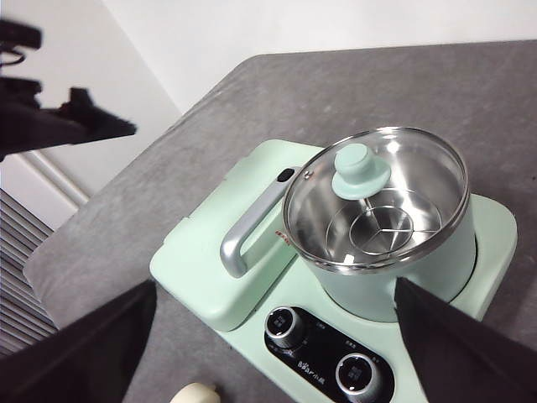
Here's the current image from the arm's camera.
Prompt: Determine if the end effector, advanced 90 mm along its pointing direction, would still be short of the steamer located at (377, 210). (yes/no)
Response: Yes

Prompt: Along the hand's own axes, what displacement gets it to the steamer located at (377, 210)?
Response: Right 91 mm, then down 58 mm, then forward 207 mm

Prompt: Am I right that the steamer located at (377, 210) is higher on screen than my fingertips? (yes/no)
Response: Yes

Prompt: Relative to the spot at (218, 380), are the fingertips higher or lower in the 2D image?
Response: Higher

